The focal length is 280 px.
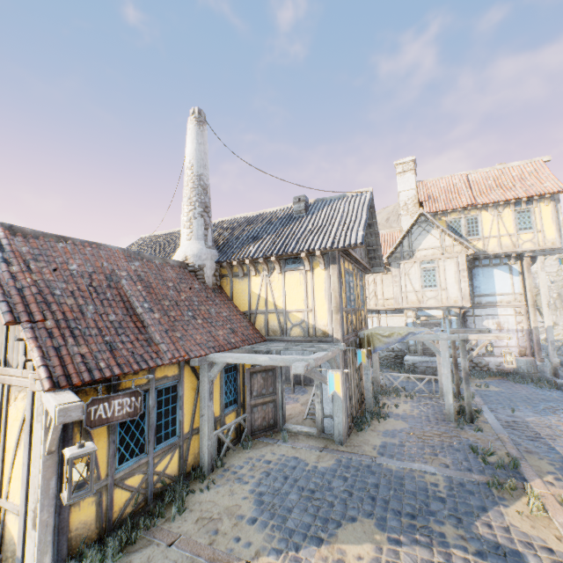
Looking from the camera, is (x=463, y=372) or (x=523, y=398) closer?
(x=463, y=372)

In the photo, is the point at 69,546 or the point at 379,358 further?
the point at 379,358

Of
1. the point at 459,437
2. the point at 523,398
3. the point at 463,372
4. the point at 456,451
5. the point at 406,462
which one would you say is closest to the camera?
the point at 406,462

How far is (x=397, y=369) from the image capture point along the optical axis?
18.4m

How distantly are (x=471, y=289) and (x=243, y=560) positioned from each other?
18.0 metres

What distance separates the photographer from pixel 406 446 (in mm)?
8094

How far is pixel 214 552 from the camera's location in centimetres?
468

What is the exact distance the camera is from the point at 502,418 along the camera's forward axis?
991 centimetres

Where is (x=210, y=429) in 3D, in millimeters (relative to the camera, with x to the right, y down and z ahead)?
(-1795, 3758, 7137)

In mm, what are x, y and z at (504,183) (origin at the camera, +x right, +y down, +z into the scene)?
(13715, -6032, 17312)

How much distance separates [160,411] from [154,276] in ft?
12.2

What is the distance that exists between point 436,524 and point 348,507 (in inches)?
62.0

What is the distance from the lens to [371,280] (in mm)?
20188

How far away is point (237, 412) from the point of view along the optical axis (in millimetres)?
8797

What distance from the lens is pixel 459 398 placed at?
1185 cm

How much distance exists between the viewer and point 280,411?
9445 mm

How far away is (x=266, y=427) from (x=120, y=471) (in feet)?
15.7

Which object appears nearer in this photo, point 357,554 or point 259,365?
point 357,554

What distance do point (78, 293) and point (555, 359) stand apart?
21.2m

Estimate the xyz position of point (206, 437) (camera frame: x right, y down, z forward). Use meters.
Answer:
(-1.88, 3.90, 7.03)

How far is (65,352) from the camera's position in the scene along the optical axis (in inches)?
179

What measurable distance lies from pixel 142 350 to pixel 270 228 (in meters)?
7.33

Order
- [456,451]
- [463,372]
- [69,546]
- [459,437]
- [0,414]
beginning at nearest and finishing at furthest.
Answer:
[69,546] → [0,414] → [456,451] → [459,437] → [463,372]
